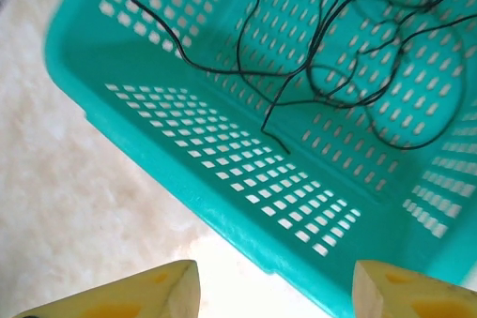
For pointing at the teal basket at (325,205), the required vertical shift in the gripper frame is down.
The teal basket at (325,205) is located 130 mm from the end effector's fingertips.
